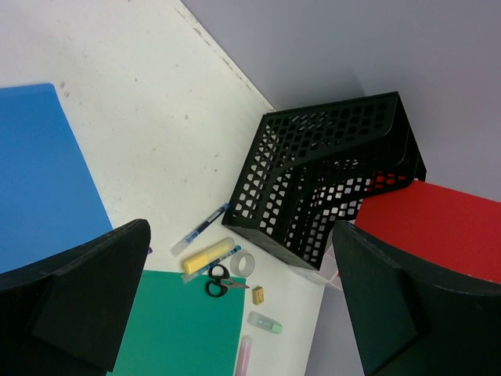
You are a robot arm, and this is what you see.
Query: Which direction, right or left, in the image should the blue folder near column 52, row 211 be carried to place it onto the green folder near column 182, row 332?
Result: right
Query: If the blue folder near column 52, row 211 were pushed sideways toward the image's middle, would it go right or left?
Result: right
